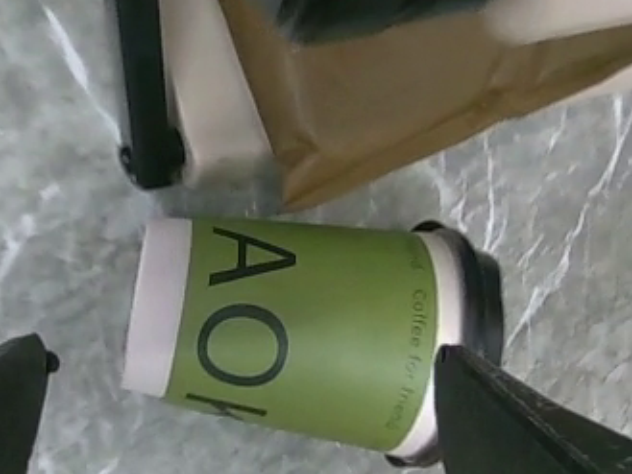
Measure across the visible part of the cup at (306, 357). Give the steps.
Real size ≈ 7.0 cm
Opposite edges: (288, 431), (340, 229)
Size in pixels = √((340 - 288)² + (431 - 229)²) = 209 px
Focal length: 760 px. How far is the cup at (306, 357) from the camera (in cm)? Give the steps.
Distance from the camera = focal length × real size / size in pixels = 760 × 7.0 / 209 = 25.5 cm
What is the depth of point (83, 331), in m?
0.286
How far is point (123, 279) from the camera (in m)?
0.291
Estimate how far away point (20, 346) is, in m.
0.139
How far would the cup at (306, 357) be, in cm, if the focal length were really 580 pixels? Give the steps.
Distance from the camera = focal length × real size / size in pixels = 580 × 7.0 / 209 = 19.4 cm
